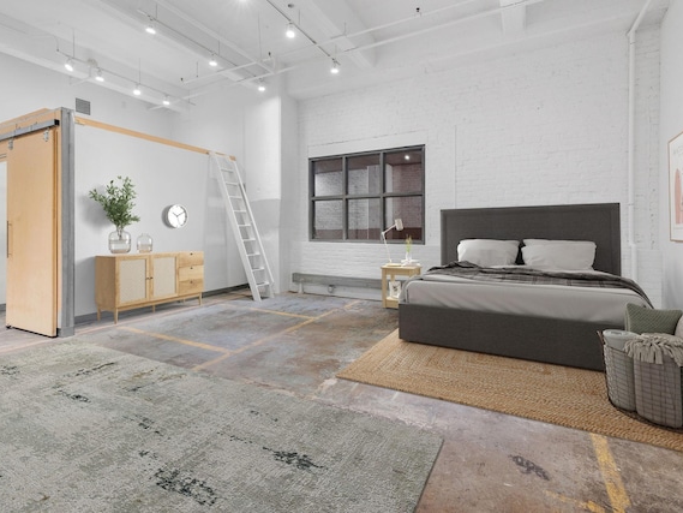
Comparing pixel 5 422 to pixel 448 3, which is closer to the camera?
pixel 5 422

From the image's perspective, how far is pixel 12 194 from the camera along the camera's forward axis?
409cm

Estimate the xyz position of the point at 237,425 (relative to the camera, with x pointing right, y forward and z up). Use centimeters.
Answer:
(-57, 205, -92)

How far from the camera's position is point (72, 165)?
373 cm

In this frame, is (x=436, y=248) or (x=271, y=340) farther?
(x=436, y=248)

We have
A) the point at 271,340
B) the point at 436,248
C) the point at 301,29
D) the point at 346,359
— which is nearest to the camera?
the point at 346,359

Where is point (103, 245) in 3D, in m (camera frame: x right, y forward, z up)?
(-3.02, 4.74, 0.14)

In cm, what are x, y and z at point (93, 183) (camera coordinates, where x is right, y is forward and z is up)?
(-305, 457, 90)

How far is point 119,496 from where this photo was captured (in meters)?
1.48

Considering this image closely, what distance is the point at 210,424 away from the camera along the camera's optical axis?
81.3 inches

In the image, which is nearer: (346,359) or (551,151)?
(346,359)

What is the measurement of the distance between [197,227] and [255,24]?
3.02 meters

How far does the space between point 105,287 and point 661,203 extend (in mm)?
6446

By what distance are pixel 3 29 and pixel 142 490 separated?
20.5ft

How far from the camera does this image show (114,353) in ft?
10.8

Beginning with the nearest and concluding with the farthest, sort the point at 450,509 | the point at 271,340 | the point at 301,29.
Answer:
the point at 450,509
the point at 271,340
the point at 301,29

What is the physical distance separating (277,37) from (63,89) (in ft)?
12.1

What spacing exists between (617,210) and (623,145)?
2.48 feet

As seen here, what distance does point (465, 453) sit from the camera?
6.00 ft

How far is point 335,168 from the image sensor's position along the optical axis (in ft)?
21.4

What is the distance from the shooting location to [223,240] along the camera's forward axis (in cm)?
645

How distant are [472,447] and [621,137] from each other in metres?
4.39

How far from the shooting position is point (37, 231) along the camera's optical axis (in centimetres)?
384
